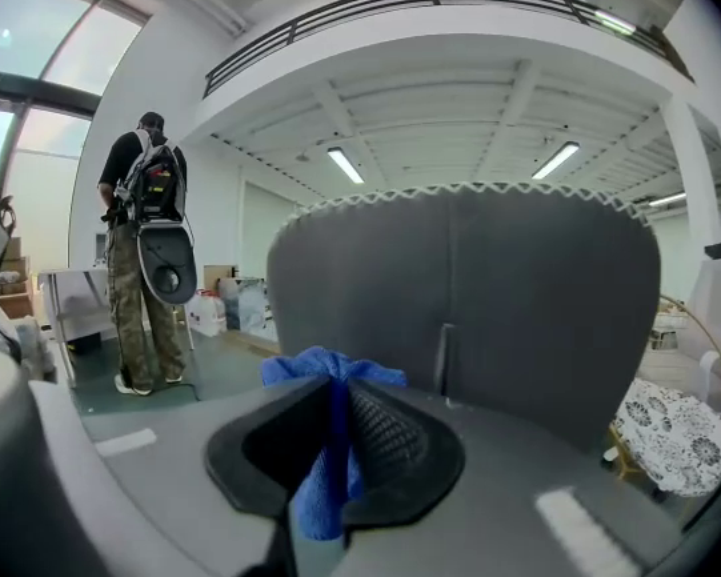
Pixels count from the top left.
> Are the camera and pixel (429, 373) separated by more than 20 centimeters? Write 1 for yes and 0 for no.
0
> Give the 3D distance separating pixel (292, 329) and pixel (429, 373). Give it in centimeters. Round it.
~12 centimeters
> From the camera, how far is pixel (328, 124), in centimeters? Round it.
Roughly 214 centimeters from the viewpoint.
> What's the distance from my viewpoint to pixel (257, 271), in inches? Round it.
140 inches from the camera.
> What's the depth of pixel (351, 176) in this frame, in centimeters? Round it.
Its depth is about 311 centimeters.
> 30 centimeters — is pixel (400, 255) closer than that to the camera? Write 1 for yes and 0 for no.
1
